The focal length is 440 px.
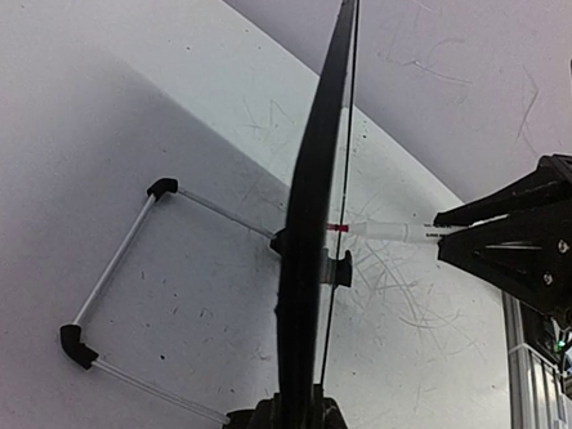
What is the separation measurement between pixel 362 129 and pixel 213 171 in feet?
1.027

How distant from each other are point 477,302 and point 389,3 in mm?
446

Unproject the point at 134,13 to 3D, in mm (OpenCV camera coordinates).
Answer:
(-184, -239, 468)

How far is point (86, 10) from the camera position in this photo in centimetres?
41.7

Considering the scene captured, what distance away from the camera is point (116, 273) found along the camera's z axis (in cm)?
26.0

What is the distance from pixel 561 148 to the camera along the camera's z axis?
1.984 feet

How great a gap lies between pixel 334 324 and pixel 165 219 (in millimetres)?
152

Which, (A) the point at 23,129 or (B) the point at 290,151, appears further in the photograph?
(B) the point at 290,151

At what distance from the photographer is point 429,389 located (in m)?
0.348

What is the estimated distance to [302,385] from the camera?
0.241ft

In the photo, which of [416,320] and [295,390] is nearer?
[295,390]

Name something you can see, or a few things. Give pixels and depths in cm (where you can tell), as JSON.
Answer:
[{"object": "marker", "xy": [396, 232]}, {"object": "whiteboard", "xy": [318, 186], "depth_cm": 6.6}]

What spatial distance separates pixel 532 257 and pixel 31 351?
0.887 feet

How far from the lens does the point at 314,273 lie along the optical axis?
2.56 inches

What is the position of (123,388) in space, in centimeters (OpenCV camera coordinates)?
(-8.9, 9.6, 21.7)

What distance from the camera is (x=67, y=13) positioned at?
1.290 ft

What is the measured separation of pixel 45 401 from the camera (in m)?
0.186

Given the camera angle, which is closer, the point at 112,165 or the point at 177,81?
the point at 112,165
